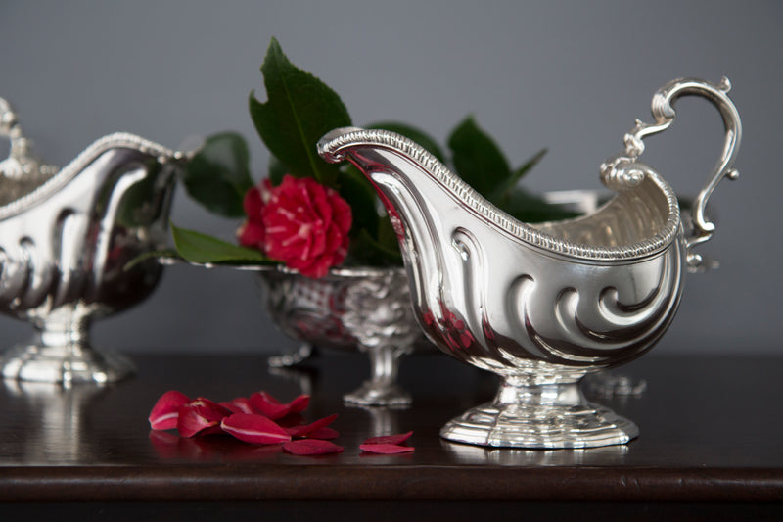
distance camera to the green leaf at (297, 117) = 614 millimeters
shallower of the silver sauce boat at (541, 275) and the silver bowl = the silver sauce boat
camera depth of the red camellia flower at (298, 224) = 611 millimeters
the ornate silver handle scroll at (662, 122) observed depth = 572 millimeters
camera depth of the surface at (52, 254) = 683 millimeters
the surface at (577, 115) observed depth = 855 millimeters
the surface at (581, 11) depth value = 855 millimeters
